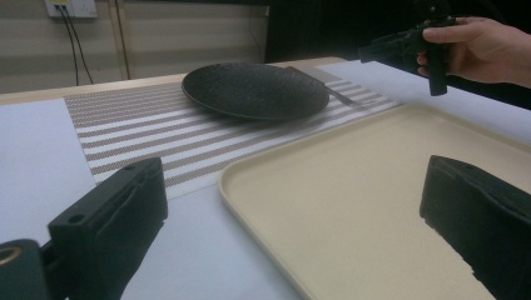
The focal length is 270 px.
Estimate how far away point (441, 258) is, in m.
0.20
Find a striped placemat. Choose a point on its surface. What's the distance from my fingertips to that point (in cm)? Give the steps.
Where the fingertips would meet: at (288, 168), depth: about 11.4 cm
Striped placemat: at (139, 123), depth: about 31.7 cm
Forward = object depth - fingertip depth = 31.7 - 11.4 = 20.3 cm
Right of the fingertips: about -15.7 cm
Down from the fingertips: about -3.9 cm
Total distance = sqrt(forward^2 + right^2 + down^2) = sqrt(20.3^2 + (-15.7)^2 + (-3.9)^2) = 26.0 cm
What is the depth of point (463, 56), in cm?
38.7
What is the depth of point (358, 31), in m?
1.27
